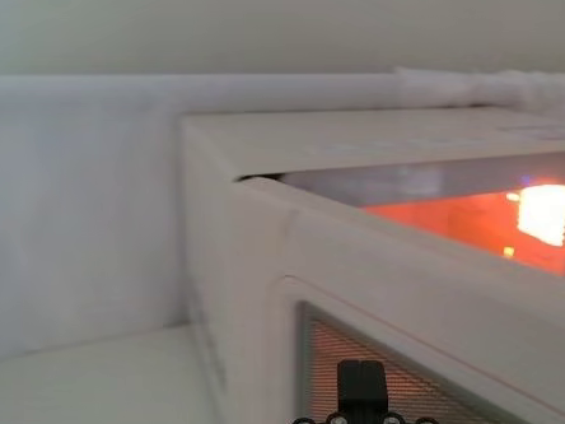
How much more distant than point <360, 278> is point <24, 246>?
A. 151 mm
B. 314 mm
C. 651 mm
Answer:
B.
Estimate depth: point <276, 331>.
A. 140 mm
B. 293 mm
Answer:
B.
how far apart point <276, 331> and point <360, 278>
A. 84 mm
B. 165 mm
C. 22 mm
D. 43 mm
Answer:
A.
Need depth of point <229, 334> from the camera.
A. 560 mm
B. 369 mm
Answer:
B.
Does point <247, 43> lie farther from the camera than point <113, 210>?
A. No
B. Yes
Answer:
B.
distance point <247, 43> and point <113, 210>
A. 513 mm
B. 151 mm
C. 948 mm
D. 278 mm
Answer:
D.
Give me the depth of point <512, 219>.
A. 506 mm
B. 787 mm
Answer:
A.
Give me the direct distance from point <512, 219> to point <24, 246>.
A. 1548 mm
B. 504 mm
C. 884 mm
D. 2714 mm
Answer:
B.
